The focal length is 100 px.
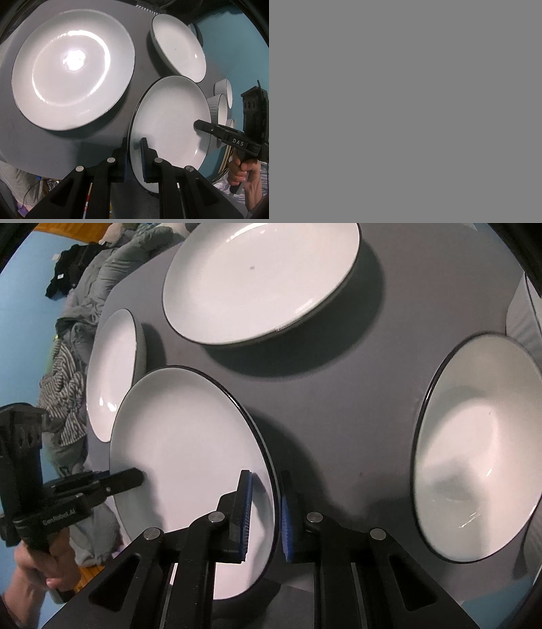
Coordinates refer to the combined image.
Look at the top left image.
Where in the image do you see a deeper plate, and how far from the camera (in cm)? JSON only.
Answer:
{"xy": [179, 47], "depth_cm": 18.5}

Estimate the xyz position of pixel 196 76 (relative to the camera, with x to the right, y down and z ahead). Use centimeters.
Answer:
(13.8, -8.2, 19.0)

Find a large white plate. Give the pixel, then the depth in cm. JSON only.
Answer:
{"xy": [73, 67], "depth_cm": 11.4}

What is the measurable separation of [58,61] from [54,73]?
20 millimetres

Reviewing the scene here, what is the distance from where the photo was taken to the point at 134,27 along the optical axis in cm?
15.4

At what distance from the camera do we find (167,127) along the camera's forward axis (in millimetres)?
153

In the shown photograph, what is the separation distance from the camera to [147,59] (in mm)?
168

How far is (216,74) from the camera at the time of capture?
0.298 meters

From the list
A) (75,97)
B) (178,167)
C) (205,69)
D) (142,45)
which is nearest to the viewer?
(178,167)

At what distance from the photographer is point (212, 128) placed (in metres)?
0.143

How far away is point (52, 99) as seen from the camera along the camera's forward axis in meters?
0.101

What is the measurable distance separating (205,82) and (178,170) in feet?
0.960

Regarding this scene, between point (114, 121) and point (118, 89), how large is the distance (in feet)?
0.169

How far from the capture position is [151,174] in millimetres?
67

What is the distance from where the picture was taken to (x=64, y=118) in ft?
0.335

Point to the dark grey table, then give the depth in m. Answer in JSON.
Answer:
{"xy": [141, 59], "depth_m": 0.163}

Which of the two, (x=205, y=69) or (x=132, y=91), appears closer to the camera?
(x=132, y=91)

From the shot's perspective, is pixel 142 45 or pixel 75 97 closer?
pixel 75 97

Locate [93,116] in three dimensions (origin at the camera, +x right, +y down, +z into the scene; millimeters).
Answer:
(-46, 3, 110)

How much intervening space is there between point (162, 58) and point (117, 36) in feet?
0.266
